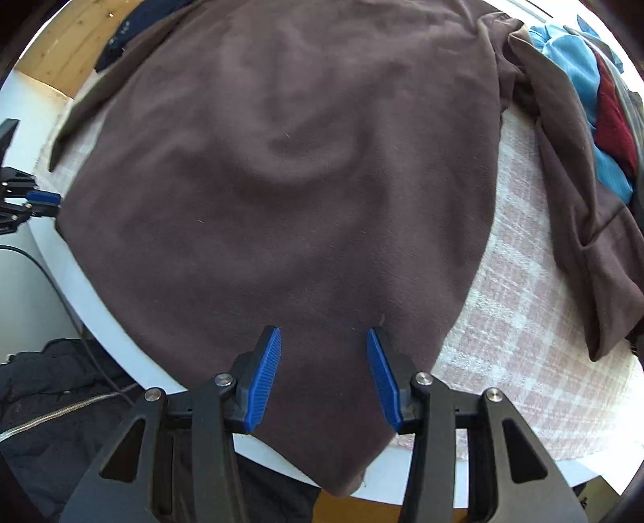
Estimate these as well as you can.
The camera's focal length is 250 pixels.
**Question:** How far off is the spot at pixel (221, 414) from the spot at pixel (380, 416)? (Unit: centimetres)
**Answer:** 10.4

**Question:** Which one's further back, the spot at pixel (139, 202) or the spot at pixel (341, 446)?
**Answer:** spot at pixel (139, 202)

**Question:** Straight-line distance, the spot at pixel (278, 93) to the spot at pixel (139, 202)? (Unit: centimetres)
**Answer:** 13.9

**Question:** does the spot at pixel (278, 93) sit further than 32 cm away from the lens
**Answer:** No.

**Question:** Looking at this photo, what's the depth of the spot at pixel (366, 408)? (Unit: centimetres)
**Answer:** 12.9

